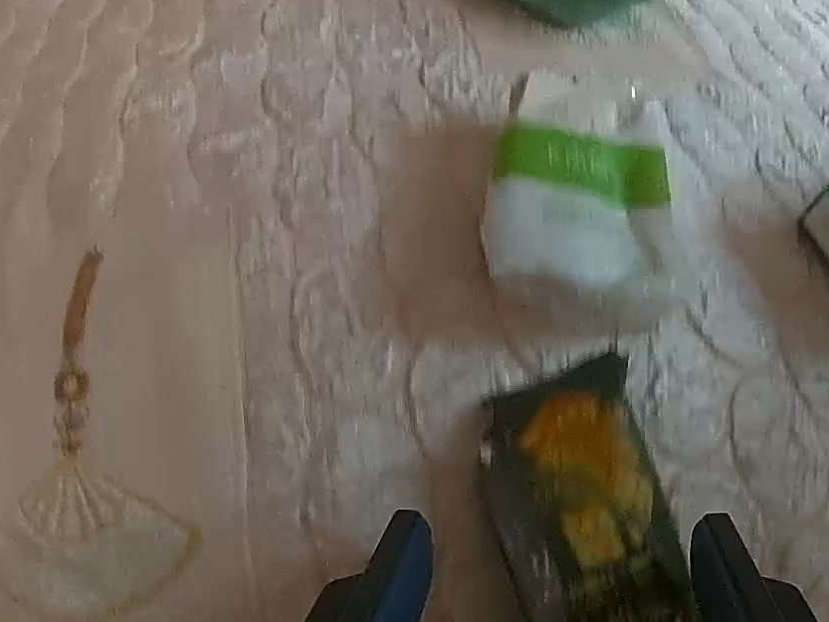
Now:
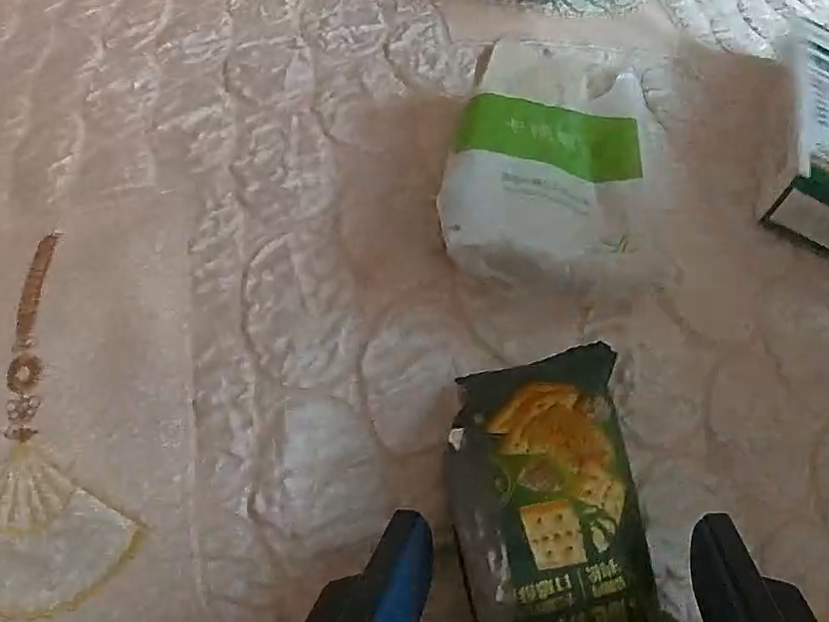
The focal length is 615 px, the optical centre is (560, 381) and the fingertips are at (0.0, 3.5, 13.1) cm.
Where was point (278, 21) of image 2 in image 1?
[312, 44]
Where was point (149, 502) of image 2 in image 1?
[202, 512]
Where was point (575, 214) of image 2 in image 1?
[609, 239]
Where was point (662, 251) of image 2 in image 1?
[689, 274]
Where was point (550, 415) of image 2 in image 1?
[576, 424]
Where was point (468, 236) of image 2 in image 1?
[509, 261]
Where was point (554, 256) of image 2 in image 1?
[590, 279]
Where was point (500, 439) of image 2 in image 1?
[532, 449]
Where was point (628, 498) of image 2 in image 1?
[657, 501]
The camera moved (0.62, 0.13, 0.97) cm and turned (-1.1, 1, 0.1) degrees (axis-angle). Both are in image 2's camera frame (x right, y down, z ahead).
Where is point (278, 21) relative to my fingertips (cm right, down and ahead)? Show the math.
Same point in image 1: (312, 44)
Lens distortion: too large to triangulate
Estimated depth ~ 17.3 cm
Right of the camera ~ -10.0 cm
Down from the camera ~ -12.7 cm
Offset = (right, down, depth) - fingertips = (-10.0, -12.7, 17.3) - (0.0, 3.5, 13.1) = (-10.0, -16.2, 4.2) cm
Between the fingers? no
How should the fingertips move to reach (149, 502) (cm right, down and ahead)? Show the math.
Same point in image 1: (202, 512)
Lens distortion: too large to triangulate
Estimated depth ~ 11.3 cm
Right of the camera ~ -9.2 cm
Down from the camera ~ 2.7 cm
Offset = (right, down, depth) - fingertips = (-9.2, 2.7, 11.3) - (0.0, 3.5, 13.1) = (-9.2, -0.8, -1.8) cm
Between the fingers? no
